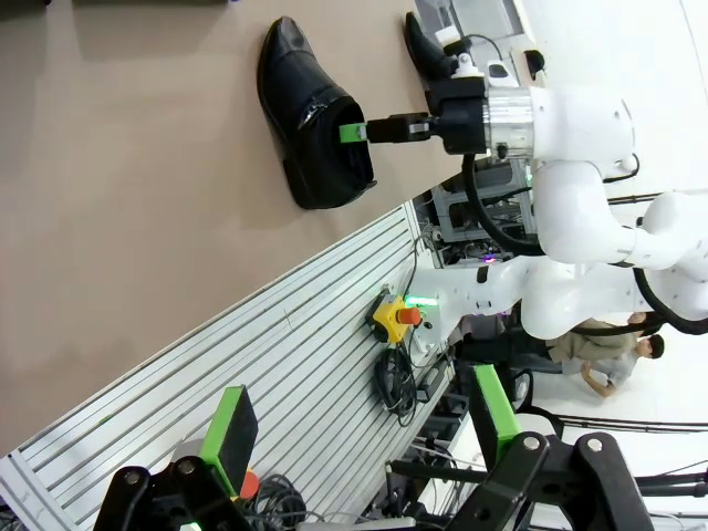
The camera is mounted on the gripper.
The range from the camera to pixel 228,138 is 17.0in.
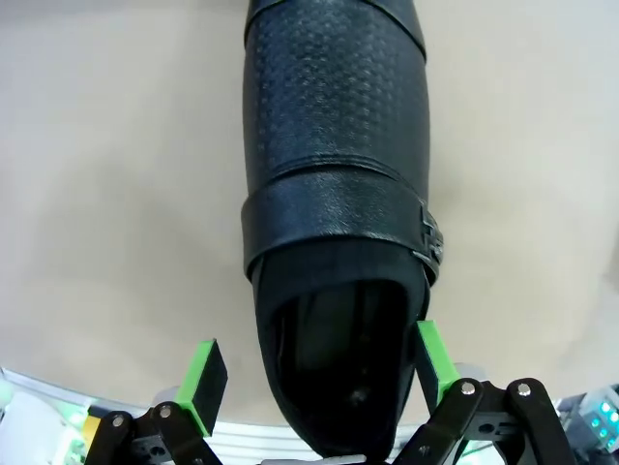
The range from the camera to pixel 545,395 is 3.2in.
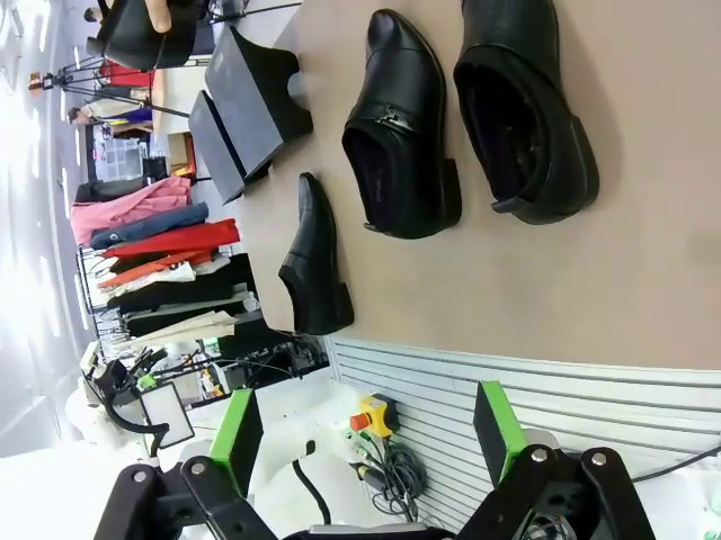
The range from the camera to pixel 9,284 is 129.1in.
